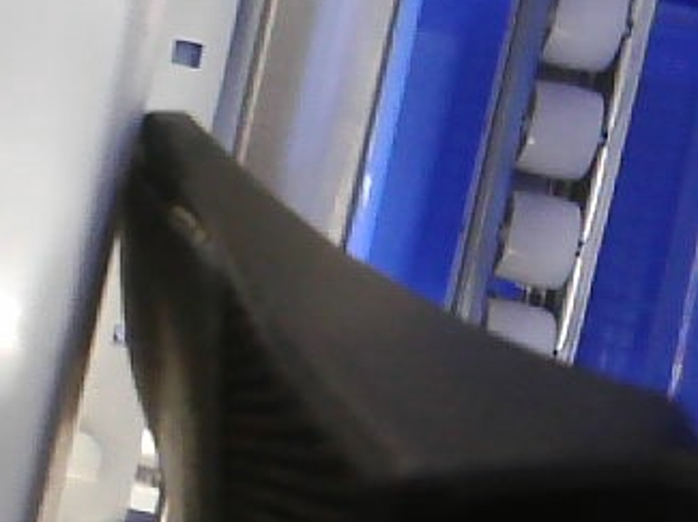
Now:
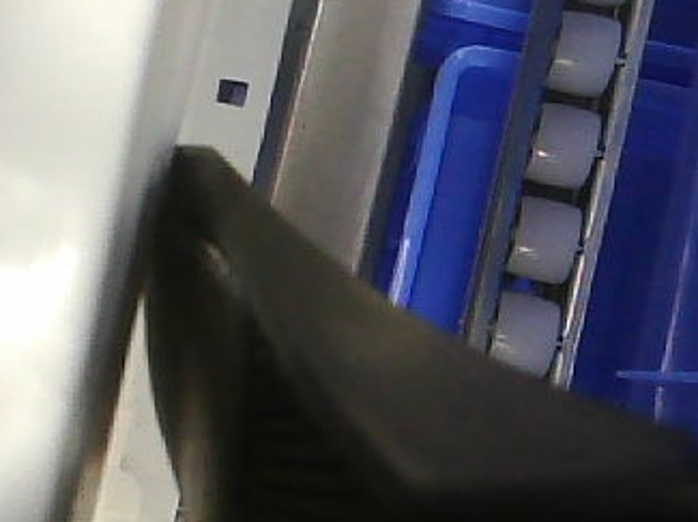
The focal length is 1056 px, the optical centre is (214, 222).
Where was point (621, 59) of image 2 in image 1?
[629, 27]
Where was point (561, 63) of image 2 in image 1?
[559, 36]
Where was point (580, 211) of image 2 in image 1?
[583, 209]
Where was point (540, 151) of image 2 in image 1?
[535, 142]
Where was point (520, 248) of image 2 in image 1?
[514, 256]
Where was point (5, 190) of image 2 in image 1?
moved
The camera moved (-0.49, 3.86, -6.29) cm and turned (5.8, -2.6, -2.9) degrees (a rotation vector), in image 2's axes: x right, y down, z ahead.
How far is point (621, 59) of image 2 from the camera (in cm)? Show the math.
Match in image 1: (629, 27)
Lens distortion: small
Corrected for the turn = (629, 27) rotated by (-5.8, 2.6, 2.9) degrees = (687, 156)
Shift in y = 156 − 59 = 97 px
Pixels from centre = 156 − 222 = -66 px
Depth = (focal length × move down − pixels from centre × move ahead) / shift = (1056 × 3.86 − (-66) × (-6.29)) / 97 = (4076.16 − 415.14) / 97 = 3661.02 / 97 = 37.7 cm
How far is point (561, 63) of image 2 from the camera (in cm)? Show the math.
Match in image 1: (559, 36)
Lens distortion: small
Corrected for the turn = (559, 36) rotated by (-5.8, 2.6, 2.9) degrees = (615, 161)
Shift in y = 161 − 63 = 98 px
Pixels from centre = 161 − 222 = -61 px
Depth = (focal length × move down − pixels from centre × move ahead) / shift = (1056 × 3.86 − (-61) × (-6.29)) / 98 = (4076.16 − 383.69) / 98 = 3692.47 / 98 = 37.7 cm
